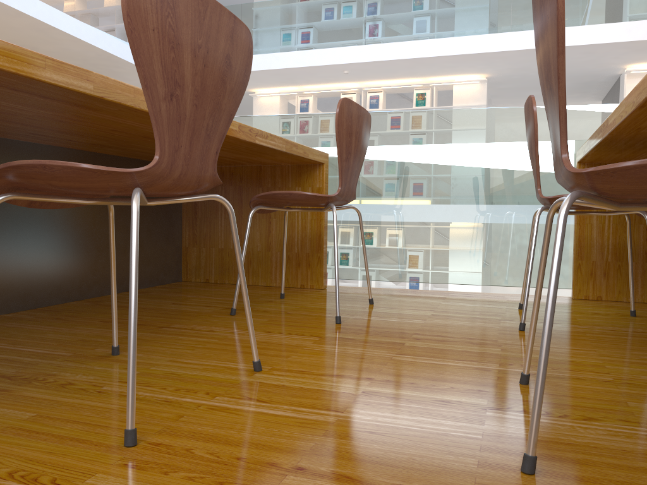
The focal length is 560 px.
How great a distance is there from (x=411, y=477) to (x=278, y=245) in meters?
1.89

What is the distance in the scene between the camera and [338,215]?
2588 millimetres

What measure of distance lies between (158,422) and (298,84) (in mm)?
8140

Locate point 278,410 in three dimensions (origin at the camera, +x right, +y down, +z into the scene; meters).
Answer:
(-0.07, 0.28, 0.94)

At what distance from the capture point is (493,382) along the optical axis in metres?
1.11

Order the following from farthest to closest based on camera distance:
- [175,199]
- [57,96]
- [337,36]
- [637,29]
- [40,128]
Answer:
[337,36] > [637,29] > [40,128] > [57,96] > [175,199]

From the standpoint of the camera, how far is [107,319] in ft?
5.62

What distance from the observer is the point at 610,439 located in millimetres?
833

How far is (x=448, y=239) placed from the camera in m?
2.47

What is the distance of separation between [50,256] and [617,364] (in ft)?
5.79

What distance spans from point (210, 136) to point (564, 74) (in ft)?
1.94

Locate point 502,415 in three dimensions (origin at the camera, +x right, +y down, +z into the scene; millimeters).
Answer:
(297, 287, 929)

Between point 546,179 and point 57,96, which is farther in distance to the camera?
point 546,179

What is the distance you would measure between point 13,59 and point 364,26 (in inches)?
275

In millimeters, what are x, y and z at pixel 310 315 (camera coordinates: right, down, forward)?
(-42, 239, 1838)

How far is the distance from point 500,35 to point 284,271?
5.71 meters

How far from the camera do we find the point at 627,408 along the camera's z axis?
97cm

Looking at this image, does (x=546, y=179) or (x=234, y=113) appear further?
(x=546, y=179)

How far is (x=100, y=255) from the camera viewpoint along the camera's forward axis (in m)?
2.18

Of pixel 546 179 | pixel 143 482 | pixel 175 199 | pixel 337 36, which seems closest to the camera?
pixel 143 482

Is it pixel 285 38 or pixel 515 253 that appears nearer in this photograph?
pixel 515 253

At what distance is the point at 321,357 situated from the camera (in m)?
1.30

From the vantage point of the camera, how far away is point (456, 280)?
8.09ft
